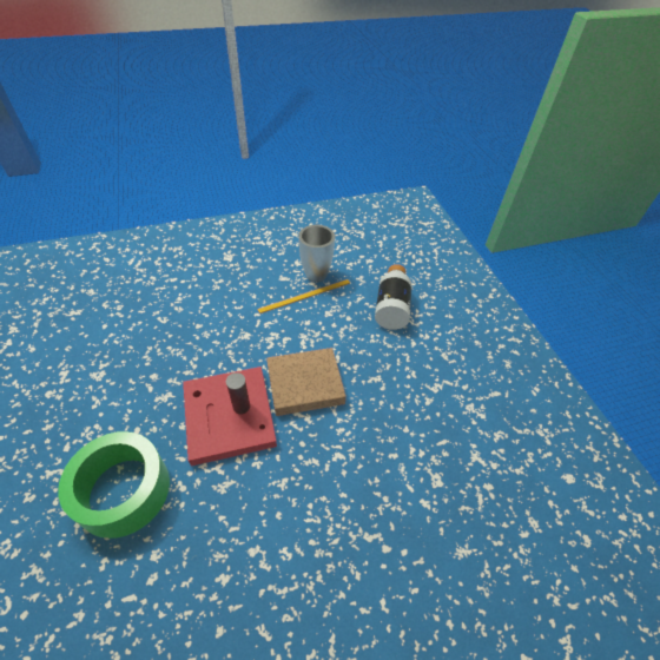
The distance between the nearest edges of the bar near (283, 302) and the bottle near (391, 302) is 5.5cm.
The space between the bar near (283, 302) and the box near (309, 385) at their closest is 10.4cm.
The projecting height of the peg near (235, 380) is 6.2cm.
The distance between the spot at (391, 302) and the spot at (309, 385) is 18.1cm.
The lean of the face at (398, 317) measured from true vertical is 0 degrees.
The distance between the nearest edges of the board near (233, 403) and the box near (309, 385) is 0.6cm.
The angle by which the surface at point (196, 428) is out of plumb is 90 degrees.
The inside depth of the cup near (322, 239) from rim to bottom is 8.0cm.
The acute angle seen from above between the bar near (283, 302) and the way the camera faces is 61 degrees.
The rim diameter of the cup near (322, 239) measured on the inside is 4.9cm.
